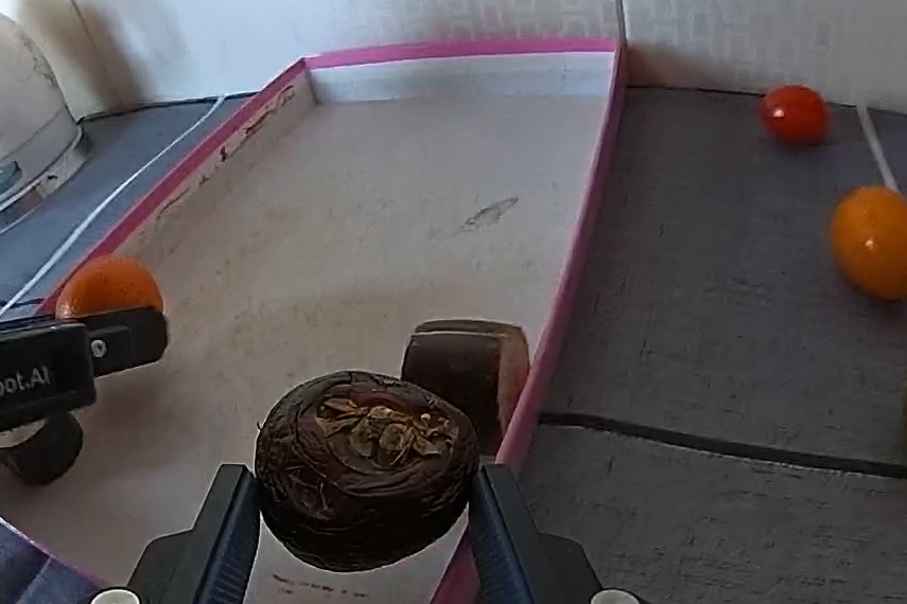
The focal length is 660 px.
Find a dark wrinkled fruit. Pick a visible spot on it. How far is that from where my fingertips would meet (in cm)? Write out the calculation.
Where the fingertips would meet: pixel (368, 487), depth ≈ 12.9 cm
Dark wrinkled fruit: pixel (366, 468), depth ≈ 11.2 cm
Forward = object depth − fingertip depth = 11.2 − 12.9 = -1.7 cm
Right of the fingertips ≈ 0.0 cm
Down from the fingertips ≈ -0.8 cm
Distance = √(forward² + right² + down²) = √((-1.7)² + 0.0² + (-0.8)²) = 1.9 cm
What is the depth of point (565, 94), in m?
0.307
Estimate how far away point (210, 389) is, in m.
0.220
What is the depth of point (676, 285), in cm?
19.5
